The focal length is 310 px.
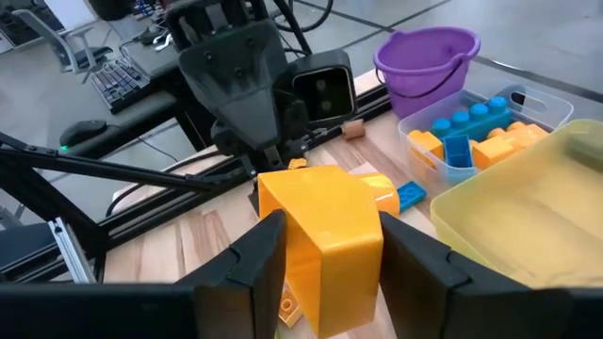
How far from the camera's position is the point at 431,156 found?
16.23 inches

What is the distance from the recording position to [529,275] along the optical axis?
1.127ft

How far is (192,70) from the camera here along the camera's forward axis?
17.3 cm

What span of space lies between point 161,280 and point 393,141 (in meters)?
0.459

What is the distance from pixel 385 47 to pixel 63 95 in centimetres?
113.2

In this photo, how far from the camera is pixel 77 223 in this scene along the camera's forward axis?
51.1cm

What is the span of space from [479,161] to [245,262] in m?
0.449

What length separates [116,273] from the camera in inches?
20.22

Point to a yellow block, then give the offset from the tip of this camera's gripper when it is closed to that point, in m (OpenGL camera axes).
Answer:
(320, 236), offset (-0.005, -0.001, 0.020)

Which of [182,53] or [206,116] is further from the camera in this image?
[206,116]

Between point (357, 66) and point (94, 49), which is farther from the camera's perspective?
point (94, 49)

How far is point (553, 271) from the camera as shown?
0.340 m

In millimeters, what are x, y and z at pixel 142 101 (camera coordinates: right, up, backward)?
(-456, 200, -868)

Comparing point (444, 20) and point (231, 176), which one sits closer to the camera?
point (231, 176)

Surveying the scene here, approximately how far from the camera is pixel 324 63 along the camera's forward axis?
228 millimetres

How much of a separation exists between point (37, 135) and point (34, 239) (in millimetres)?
1973

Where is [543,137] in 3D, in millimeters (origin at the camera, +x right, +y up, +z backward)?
(343, 49, -433)

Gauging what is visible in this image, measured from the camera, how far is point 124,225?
1.890 ft
